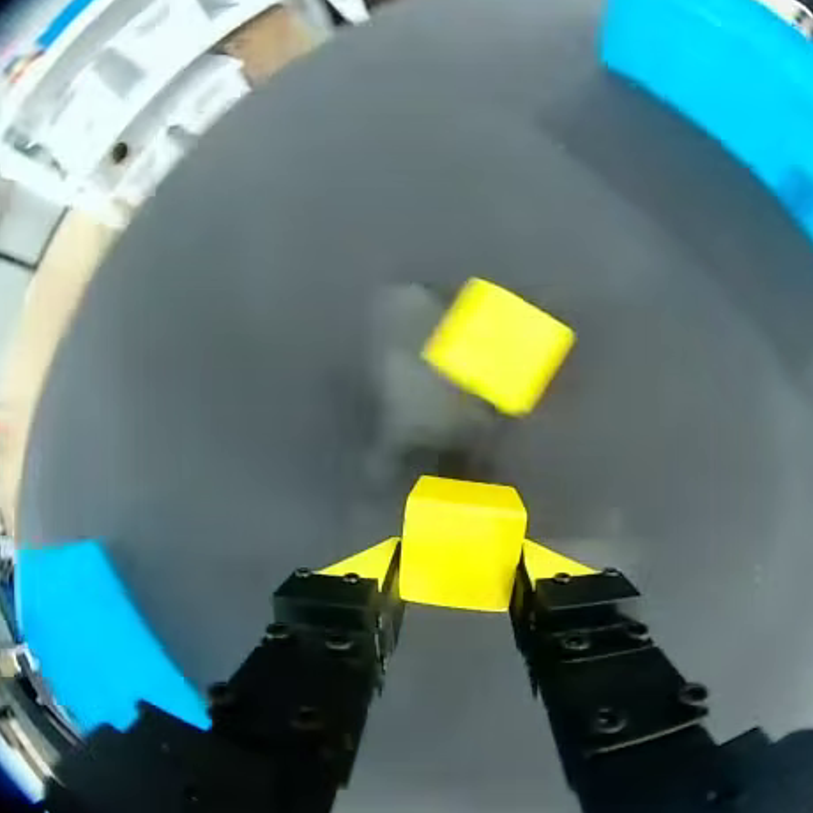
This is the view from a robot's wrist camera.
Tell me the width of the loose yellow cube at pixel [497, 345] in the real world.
About 3.9 centimeters, judging by the image.
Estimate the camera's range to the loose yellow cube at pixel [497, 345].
10.7 centimeters, roughly.
